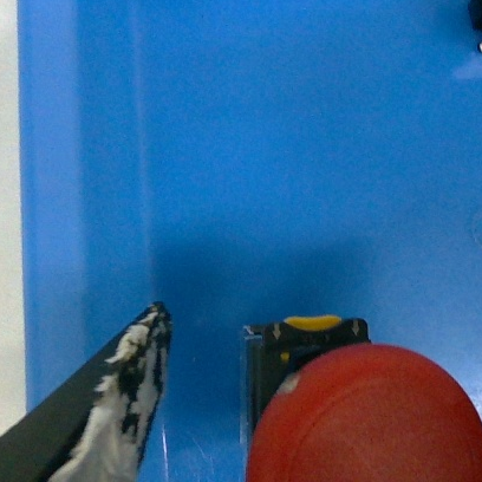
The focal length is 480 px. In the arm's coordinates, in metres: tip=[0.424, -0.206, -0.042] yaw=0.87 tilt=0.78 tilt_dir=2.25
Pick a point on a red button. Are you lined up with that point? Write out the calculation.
Red button: at (370, 416)
Spot straight below the gripper: (333, 316)
Gap right in the picture ≈ -0.004 m
Gap up in the picture ≈ -0.015 m
Picture right, in the arm's axes = (cos(yaw), sin(yaw)) = (cos(0.87), sin(0.87)) = (0.645, 0.764)
Picture up, in the arm's axes = (-sin(yaw), cos(yaw)) = (-0.764, 0.645)
Move = gap right × picture right + gap up × picture up = -0.004 × (0.645, 0.764) + (-0.015) × (-0.764, 0.645) = (0.009, -0.013) m
Goal = tip + move = (0.424, -0.206) + (0.009, -0.013) = (0.433, -0.219) m
Distance to move = √(0.009² + (-0.013)²) = 0.016 m
Lined up (within 0.02 m)? 0.016 < 0.02, so yes
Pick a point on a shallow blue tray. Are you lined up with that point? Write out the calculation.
Shallow blue tray: at (274, 128)
Spot straight below the gripper: (333, 316)
Gap right in the picture ≈ -0.011 m
Gap up in the picture ≈ 0.058 m
Picture right, in the arm's axes = (cos(yaw), sin(yaw)) = (cos(0.87), sin(0.87)) = (0.645, 0.764)
Picture up, in the arm's axes = (-sin(yaw), cos(yaw)) = (-0.764, 0.645)
Move = gap right × picture right + gap up × picture up = -0.011 × (0.645, 0.764) + 0.058 × (-0.764, 0.645) = (-0.051, 0.029) m
Goal = tip + move = (0.424, -0.206) + (-0.051, 0.029) = (0.373, -0.177) m
Distance to move = √((-0.051)² + 0.029²) = 0.059 m
Lined up (within 0.02 m)? 0.059 ≥ 0.02, so no
